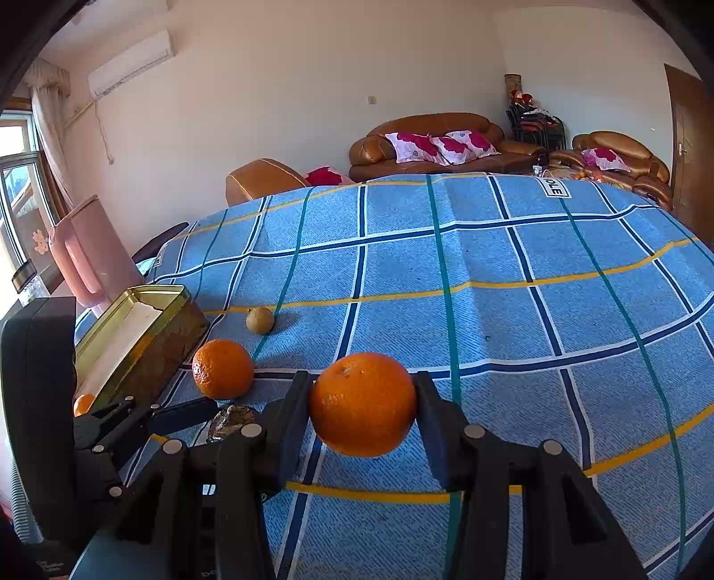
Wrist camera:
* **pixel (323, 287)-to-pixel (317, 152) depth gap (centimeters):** 201.6
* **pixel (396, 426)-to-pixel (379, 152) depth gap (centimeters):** 204.5
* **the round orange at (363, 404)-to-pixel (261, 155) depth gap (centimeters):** 197.5
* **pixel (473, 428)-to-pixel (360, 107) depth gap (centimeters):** 212.0
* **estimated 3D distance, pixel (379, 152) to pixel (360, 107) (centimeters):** 64.2
